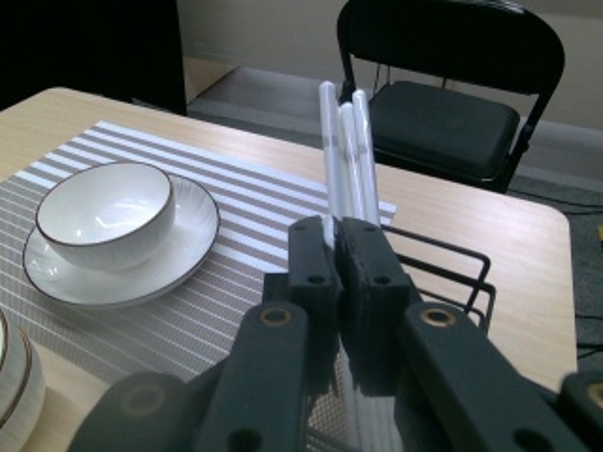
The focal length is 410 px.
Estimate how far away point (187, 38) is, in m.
1.797
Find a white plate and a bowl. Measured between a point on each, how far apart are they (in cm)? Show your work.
White plate: at (78, 287), depth ≈ 36.9 cm
Bowl: at (106, 213), depth ≈ 39.2 cm
Gap in the image plane ≈ 6.9 cm
Depth gap = 39.2 - 36.9 = 2.3 cm
Total distance = √(gap in the image plane² + depth gap²) = √(6.9² + 2.3²) = 7.3 cm
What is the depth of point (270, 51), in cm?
167.4
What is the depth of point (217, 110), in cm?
200.0
